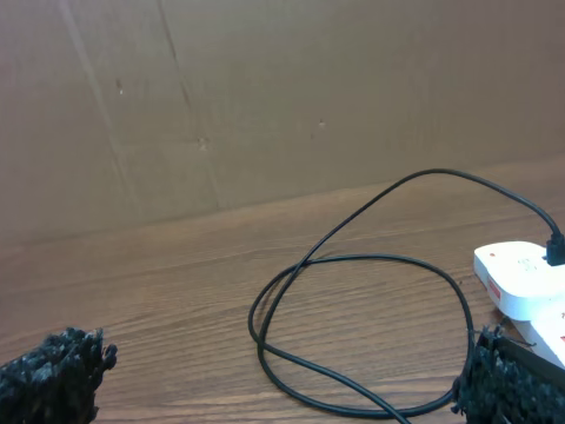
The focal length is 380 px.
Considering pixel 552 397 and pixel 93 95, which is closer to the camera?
pixel 552 397

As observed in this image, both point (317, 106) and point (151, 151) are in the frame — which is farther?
point (151, 151)

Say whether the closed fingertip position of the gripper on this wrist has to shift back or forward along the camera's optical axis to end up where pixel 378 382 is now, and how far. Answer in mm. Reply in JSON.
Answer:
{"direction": "forward", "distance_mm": 199}

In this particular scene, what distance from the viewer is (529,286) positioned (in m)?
0.274

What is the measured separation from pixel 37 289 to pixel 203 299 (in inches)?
11.19

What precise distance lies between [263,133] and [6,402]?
557mm

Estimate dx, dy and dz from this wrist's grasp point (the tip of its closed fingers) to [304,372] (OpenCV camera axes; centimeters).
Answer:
(1.7, 9.9, 22.3)

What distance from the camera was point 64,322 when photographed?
1.516 ft

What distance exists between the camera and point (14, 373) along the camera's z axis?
69mm

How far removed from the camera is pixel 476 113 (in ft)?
1.854

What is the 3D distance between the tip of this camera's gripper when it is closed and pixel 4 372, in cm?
5.8

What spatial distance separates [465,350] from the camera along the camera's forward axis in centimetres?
30.1

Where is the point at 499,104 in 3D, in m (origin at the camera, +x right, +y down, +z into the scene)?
(0.322, -0.160, 0.557)

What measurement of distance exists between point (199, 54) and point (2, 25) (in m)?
0.290

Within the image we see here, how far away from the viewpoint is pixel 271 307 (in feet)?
1.300

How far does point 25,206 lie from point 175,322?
1.501 feet

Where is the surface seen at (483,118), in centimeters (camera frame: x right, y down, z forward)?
(30.3, -14.1, 56.8)

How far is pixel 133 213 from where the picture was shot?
67.8cm

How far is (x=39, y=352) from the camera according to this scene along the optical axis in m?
0.076

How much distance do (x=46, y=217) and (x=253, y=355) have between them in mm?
543

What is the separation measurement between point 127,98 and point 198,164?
145 mm

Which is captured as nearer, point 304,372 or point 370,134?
point 304,372

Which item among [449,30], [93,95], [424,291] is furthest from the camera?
[93,95]

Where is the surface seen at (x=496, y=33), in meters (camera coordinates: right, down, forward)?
(0.295, -0.246, 0.516)

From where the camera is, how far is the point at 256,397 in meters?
0.307

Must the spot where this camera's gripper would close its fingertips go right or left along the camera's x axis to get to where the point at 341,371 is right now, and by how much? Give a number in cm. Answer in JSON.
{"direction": "right", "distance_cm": 4.7}

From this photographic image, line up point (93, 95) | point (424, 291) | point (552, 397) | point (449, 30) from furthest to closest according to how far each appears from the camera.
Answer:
point (93, 95) → point (449, 30) → point (424, 291) → point (552, 397)
